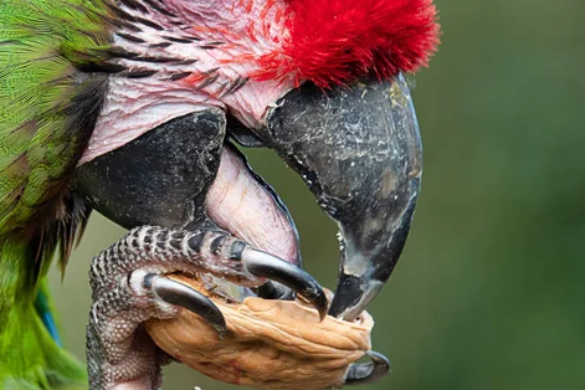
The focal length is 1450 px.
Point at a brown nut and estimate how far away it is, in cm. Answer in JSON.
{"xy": [265, 343], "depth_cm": 27.2}
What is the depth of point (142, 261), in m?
0.27
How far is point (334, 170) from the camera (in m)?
0.27
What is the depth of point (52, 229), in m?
0.28
